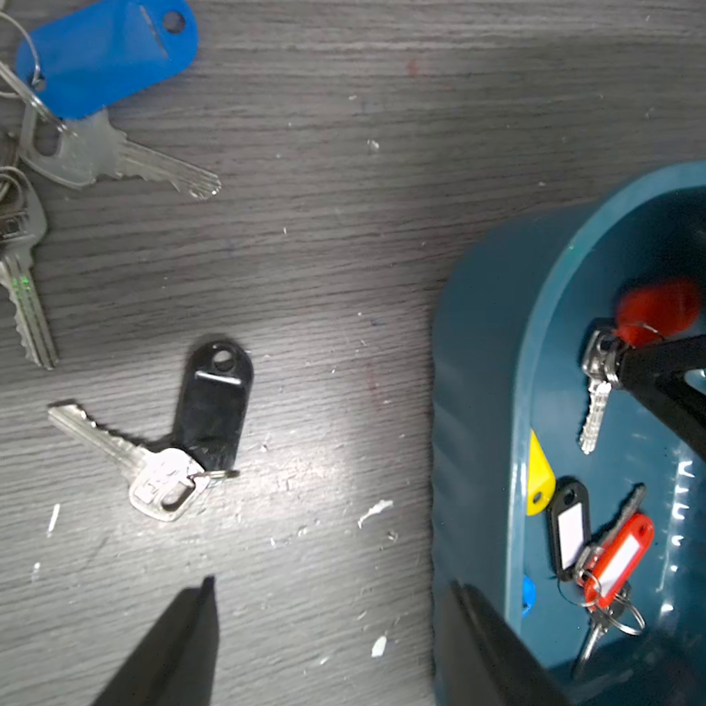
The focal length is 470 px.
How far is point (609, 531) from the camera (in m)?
0.218
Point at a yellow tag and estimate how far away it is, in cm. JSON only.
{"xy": [542, 478], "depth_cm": 19.8}
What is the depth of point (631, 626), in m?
0.240
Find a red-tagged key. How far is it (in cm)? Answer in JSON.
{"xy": [630, 545], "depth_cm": 21.9}
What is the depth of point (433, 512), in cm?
18.4
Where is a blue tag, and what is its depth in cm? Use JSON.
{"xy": [124, 43], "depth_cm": 12.5}
